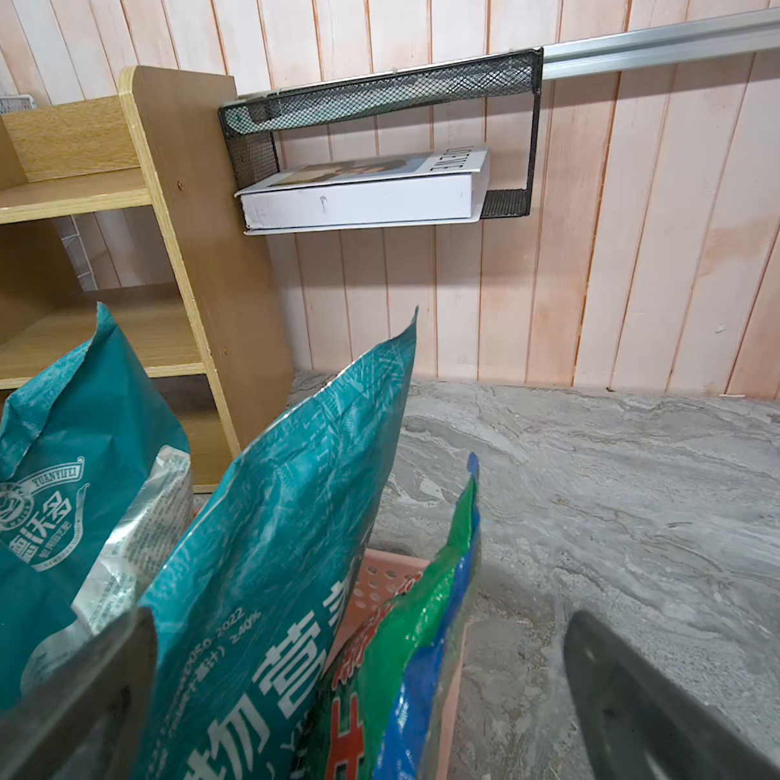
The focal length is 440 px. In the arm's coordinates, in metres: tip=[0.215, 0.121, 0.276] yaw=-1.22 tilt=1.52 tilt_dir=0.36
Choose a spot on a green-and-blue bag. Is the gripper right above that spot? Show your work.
Green-and-blue bag: at (428, 608)
Going straight down, the gripper lands at: (381, 729)
Gap right in the picture ~ 0.016 m
Gap up in the picture ~ 0.032 m
Picture right, in the arm's axes = (cos(yaw), sin(yaw)) = (cos(-1.22), sin(-1.22)) = (0.344, -0.939)
Picture up, in the arm's axes = (-sin(yaw), cos(yaw)) = (0.939, 0.344)
Move = gap right * picture right + gap up * picture up = 0.016 * (0.344, -0.939) + 0.032 * (0.939, 0.344) = (0.036, -0.004) m
Goal = tip + move = (0.215, 0.121) + (0.036, -0.004) = (0.251, 0.117) m
Distance to move = sqrt(0.036**2 + (-0.004)**2) = 0.036 m
Lined up (within 0.02 m)? 0.036 >= 0.02, so no
